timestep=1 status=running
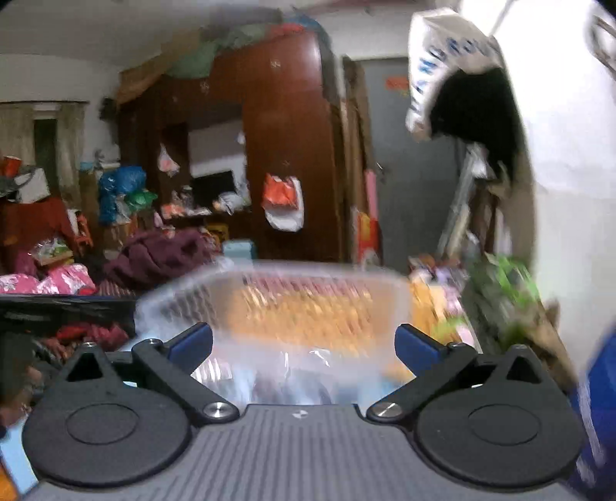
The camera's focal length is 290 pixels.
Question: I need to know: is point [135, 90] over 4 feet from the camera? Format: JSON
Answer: {"estimate": true}

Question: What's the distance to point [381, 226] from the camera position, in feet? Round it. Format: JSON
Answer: {"estimate_ft": 9}

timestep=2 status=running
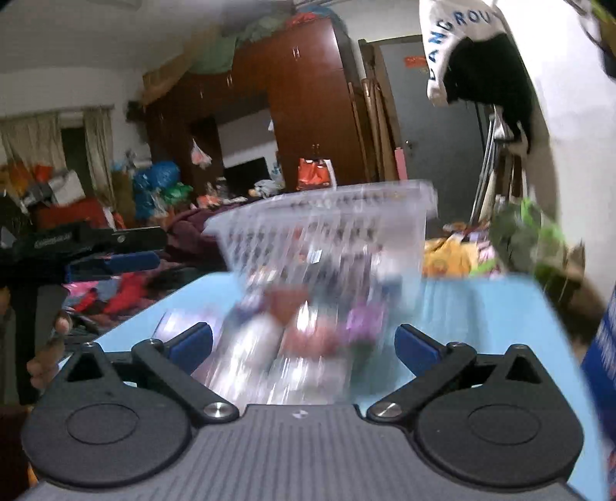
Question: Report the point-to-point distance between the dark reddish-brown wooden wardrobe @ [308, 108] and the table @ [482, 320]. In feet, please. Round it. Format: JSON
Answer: {"estimate_ft": 8}

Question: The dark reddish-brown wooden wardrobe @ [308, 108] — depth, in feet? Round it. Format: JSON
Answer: {"estimate_ft": 8}

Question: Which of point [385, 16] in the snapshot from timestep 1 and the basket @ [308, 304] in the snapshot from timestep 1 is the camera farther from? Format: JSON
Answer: {"estimate": "point [385, 16] in the snapshot from timestep 1"}

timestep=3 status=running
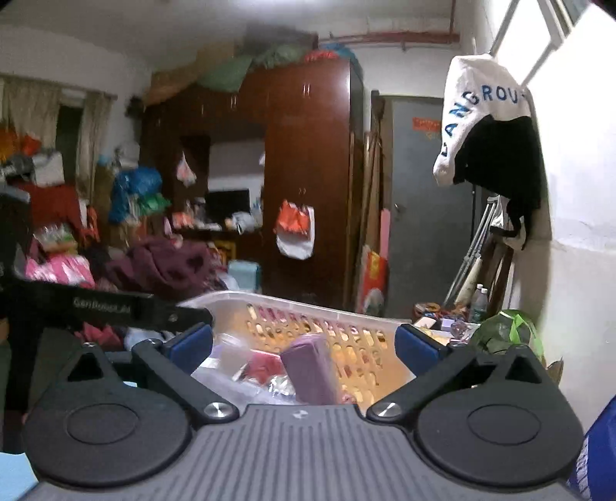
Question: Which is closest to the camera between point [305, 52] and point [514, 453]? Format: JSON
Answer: {"estimate": "point [514, 453]"}

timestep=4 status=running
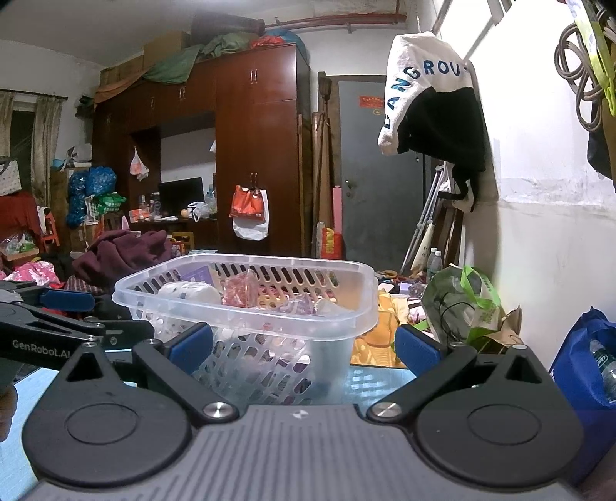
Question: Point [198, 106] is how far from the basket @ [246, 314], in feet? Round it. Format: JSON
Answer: {"estimate_ft": 9}

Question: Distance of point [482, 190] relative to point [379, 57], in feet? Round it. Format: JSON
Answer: {"estimate_ft": 7}

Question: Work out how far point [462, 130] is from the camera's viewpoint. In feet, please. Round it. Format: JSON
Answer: {"estimate_ft": 3}

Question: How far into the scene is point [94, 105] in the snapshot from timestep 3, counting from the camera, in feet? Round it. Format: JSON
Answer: {"estimate_ft": 9}

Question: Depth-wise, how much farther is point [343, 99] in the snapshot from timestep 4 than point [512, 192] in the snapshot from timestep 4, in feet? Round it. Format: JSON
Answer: {"estimate_ft": 5}

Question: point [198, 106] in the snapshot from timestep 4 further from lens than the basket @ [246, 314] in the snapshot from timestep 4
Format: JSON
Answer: {"estimate": true}

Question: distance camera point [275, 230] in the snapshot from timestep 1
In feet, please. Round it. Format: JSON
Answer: {"estimate_ft": 9}

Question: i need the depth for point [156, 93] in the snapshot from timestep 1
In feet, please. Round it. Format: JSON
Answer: {"estimate_ft": 9}

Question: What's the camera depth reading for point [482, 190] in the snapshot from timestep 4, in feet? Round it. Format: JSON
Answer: {"estimate_ft": 4}

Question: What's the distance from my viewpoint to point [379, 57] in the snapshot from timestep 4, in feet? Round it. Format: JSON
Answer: {"estimate_ft": 8}

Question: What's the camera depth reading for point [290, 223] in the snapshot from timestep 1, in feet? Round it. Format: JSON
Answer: {"estimate_ft": 8}

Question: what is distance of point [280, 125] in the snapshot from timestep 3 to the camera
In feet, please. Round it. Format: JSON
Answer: {"estimate_ft": 8}

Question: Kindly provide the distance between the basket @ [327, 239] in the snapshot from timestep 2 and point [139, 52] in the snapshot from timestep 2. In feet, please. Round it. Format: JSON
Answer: {"estimate_ft": 15}

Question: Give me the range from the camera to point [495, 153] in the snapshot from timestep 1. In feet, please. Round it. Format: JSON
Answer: {"estimate_ft": 3}

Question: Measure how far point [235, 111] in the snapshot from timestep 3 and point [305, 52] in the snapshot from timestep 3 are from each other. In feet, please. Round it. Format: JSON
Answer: {"estimate_ft": 3}

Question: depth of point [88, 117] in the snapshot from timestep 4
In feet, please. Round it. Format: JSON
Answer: {"estimate_ft": 9}

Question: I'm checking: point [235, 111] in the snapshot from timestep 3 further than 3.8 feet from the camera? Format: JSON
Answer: {"estimate": true}

